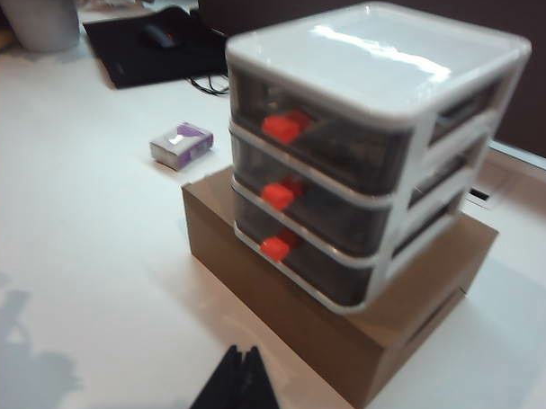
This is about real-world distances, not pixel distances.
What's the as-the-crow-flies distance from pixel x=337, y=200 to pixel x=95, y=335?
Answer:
26.4 cm
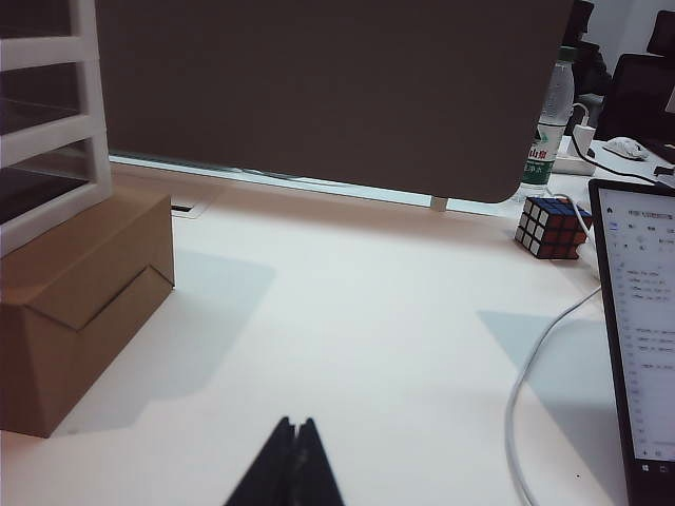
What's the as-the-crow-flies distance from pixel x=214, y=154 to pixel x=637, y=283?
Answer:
53.5 cm
